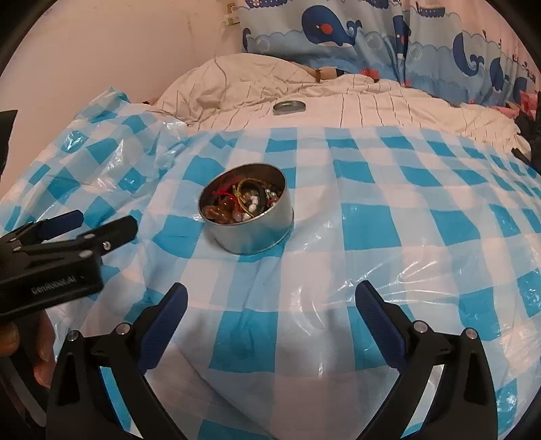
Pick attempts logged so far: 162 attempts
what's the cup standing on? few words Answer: shiny blue and white checked sheet
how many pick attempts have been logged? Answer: 162 attempts have been logged so far.
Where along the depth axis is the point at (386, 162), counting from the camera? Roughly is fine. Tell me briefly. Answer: Depth: 28 centimeters.
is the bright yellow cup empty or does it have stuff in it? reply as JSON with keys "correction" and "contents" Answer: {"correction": "the cup is silver metal, not bright yellow", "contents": "has small mixed items in it"}
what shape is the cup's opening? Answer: The cup's opening is round.
